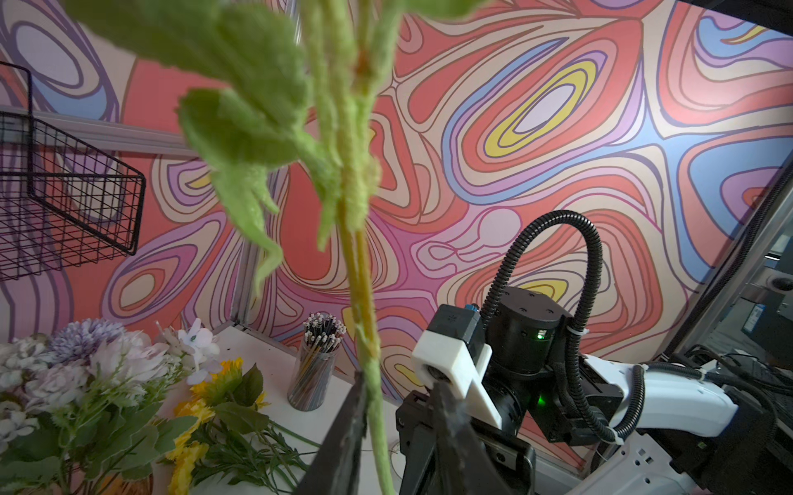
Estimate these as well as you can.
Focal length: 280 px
Would panning the wrist camera slightly right bring the pale yellow bloom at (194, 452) nearer the image centre?
a: no
b: yes
a
When the pale yellow bloom is dragged toward the photo's centre, which side of it leads, right or left?
a: right
b: left
a
